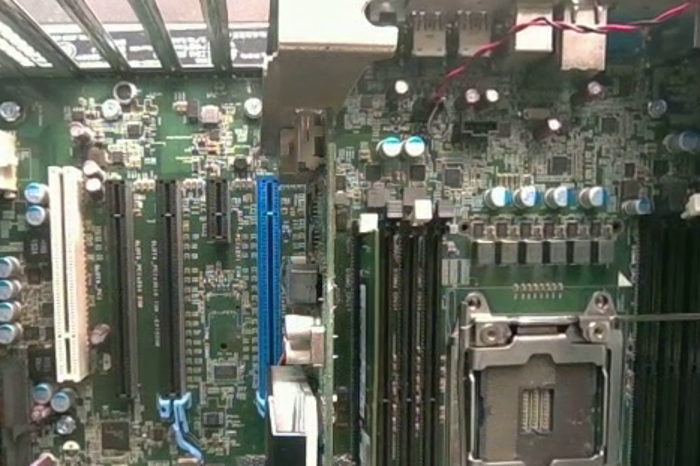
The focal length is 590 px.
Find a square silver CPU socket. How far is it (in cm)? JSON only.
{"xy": [535, 406], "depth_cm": 25.4}
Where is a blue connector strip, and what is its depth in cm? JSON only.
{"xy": [267, 288], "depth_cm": 24.4}
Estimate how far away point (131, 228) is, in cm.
24.5
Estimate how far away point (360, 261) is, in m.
0.24
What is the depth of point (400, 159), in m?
0.25
